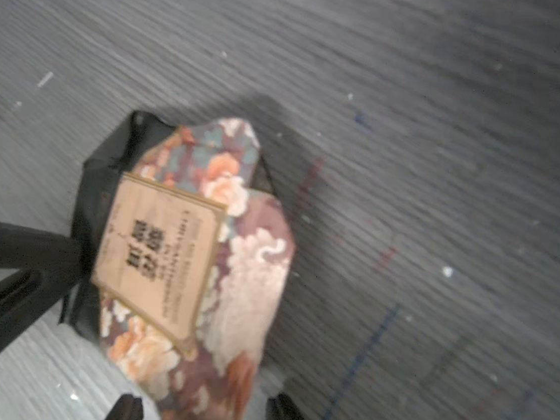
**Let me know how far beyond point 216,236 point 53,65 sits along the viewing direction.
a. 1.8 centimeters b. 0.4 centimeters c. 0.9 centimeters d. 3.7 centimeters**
d

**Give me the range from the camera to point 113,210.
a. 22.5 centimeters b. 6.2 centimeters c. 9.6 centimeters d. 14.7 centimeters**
c

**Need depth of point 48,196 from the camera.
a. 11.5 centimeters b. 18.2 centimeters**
a

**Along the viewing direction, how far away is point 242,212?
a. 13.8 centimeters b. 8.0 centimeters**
b

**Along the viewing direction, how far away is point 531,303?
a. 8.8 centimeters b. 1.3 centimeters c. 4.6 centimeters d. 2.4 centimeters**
a

